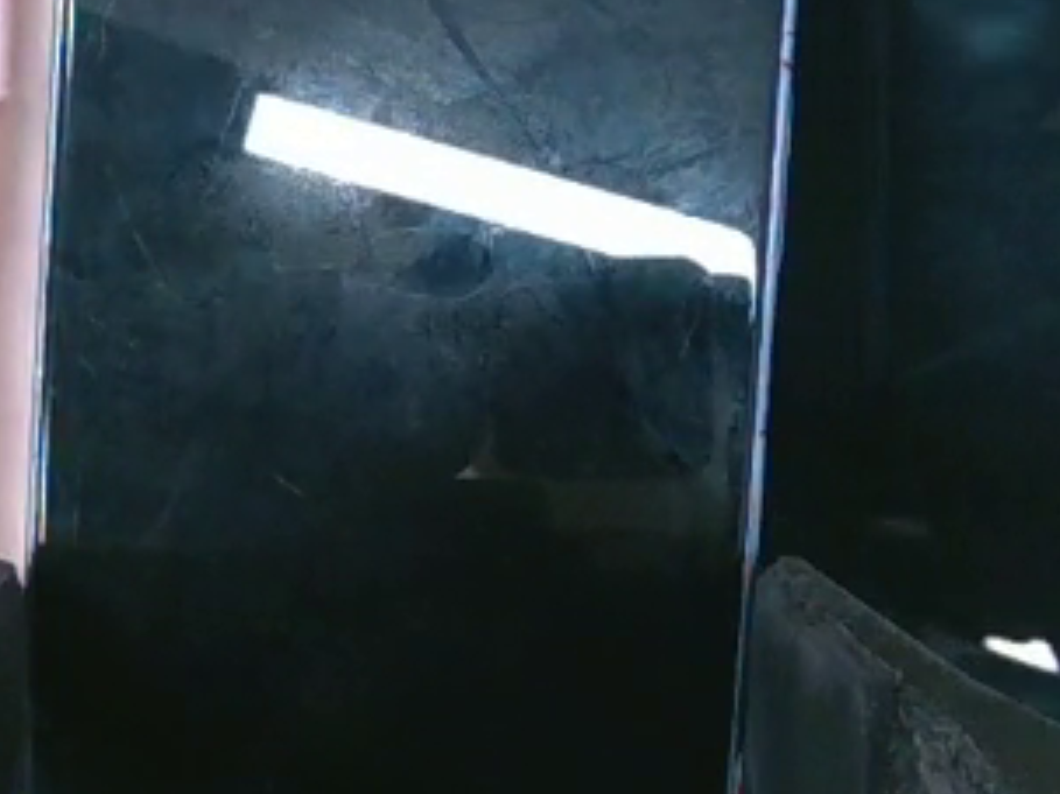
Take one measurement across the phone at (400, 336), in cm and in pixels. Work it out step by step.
True span ≈ 6.8 cm
Endpoints: (43, 314), (759, 359)
Span in pixels = √((759 - 43)² + (359 - 314)²) = 717 px
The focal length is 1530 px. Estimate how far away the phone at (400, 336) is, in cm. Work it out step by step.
Depth = focal length · true span / span in pixels = 1530 · 6.8 / 717 = 14.5 cm
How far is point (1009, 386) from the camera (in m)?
0.170
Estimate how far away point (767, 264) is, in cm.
14.0
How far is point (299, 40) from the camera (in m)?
0.142
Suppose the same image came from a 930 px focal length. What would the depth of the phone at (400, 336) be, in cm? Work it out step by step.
Depth = focal length · true span / span in pixels = 930 · 6.8 / 717 = 8.8 cm
